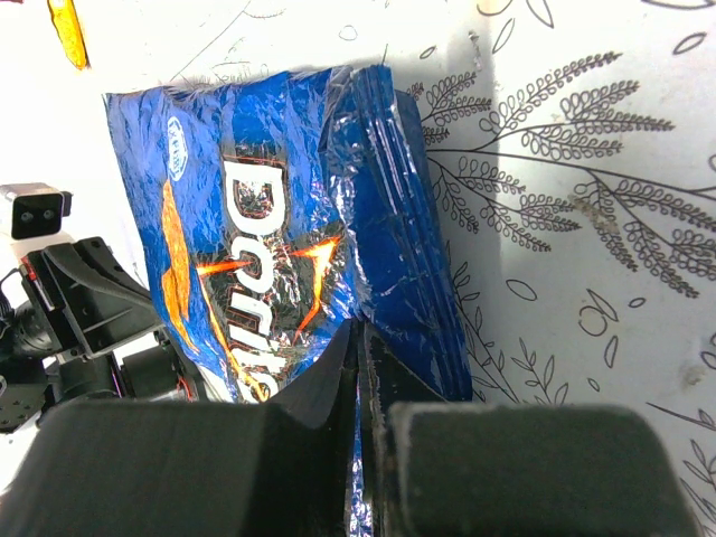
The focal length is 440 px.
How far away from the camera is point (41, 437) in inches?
1.29

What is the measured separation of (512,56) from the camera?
8.5 centimetres

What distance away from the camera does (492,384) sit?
11.4cm

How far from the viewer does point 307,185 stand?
138mm

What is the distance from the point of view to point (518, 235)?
95 millimetres

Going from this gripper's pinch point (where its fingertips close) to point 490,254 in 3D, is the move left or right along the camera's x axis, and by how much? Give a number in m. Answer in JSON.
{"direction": "right", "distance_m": 0.031}

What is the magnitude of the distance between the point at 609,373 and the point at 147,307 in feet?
1.150

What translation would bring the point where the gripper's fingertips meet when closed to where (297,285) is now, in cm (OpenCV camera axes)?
(-2.3, -1.4, 1.1)

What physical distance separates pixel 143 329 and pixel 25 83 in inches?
20.11

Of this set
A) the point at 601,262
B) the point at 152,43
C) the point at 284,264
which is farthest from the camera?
the point at 152,43

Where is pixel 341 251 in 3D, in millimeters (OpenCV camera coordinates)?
(-6, -7, 135)

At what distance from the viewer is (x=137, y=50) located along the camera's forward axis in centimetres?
33.0

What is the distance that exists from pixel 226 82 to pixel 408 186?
14.0cm

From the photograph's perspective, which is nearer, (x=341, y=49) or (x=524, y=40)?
(x=524, y=40)

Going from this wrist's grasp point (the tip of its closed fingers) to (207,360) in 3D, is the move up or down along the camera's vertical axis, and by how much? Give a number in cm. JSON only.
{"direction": "down", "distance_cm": 3.0}

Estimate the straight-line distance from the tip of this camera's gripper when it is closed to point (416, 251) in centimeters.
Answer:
4.9

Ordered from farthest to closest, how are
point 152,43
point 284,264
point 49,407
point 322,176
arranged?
point 49,407 > point 152,43 > point 284,264 > point 322,176

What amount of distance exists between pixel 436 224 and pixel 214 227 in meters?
0.122

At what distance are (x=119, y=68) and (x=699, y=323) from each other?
1.569 feet

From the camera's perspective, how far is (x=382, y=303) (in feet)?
0.370

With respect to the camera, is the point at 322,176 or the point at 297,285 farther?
the point at 297,285

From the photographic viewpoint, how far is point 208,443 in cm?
3.2

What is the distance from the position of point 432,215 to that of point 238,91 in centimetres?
9.6

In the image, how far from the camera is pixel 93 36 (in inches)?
18.55

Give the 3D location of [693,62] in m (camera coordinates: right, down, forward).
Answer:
(0.048, -0.031, 0.063)

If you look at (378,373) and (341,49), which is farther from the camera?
(341,49)

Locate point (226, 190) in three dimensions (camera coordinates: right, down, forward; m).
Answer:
(-0.056, -0.034, 0.180)
